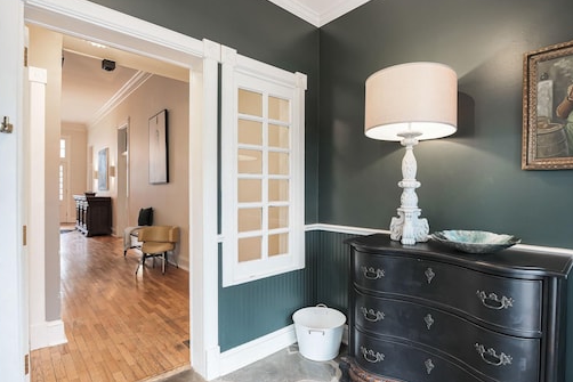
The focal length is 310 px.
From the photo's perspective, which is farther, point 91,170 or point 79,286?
point 91,170

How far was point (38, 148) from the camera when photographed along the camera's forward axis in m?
2.49

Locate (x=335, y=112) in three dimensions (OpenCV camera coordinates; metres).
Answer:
(0.43, -0.69, 2.68)

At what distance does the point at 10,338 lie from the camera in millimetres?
1431

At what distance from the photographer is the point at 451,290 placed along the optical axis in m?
1.50

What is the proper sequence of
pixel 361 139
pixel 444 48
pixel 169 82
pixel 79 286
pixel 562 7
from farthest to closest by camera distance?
pixel 169 82 > pixel 79 286 > pixel 361 139 > pixel 444 48 > pixel 562 7

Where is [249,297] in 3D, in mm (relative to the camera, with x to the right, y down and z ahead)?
(-279, 807, 2314)

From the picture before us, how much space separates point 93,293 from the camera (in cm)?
374

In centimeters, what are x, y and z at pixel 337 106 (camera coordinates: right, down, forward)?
(44, -73, 266)

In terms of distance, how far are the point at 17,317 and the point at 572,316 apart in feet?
8.90

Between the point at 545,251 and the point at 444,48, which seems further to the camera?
the point at 444,48

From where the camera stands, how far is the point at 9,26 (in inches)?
55.7

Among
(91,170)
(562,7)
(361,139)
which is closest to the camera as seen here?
(562,7)

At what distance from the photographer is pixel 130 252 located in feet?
19.6

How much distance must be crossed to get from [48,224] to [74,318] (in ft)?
3.68

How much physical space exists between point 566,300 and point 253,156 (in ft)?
6.76

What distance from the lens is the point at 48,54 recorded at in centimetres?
263

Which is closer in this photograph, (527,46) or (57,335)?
(527,46)

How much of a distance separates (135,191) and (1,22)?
5.53 metres

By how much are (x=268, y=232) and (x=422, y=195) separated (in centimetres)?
120

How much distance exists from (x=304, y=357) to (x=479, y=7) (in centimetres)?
268

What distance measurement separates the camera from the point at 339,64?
2640mm

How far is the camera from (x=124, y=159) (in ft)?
23.6
